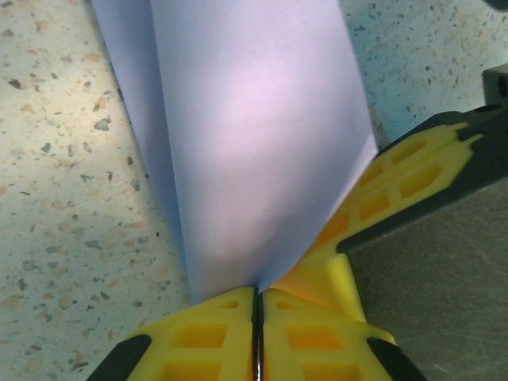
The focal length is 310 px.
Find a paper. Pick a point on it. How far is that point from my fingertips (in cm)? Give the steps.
Where the fingertips would meet: pixel (258, 303), depth ≈ 9.3 cm
Paper: pixel (272, 143), depth ≈ 8.3 cm
Ahead = object depth − fingertip depth = 8.3 − 9.3 = -1.0 cm
Right of the fingertips ≈ 0.4 cm
Down from the fingertips ≈ -4.7 cm
Total distance = √(ahead² + right² + down²) = √((-1.0)² + 0.4² + (-4.7)²) = 4.8 cm
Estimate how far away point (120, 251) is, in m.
0.086
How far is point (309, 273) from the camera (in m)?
0.074
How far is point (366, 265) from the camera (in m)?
0.064
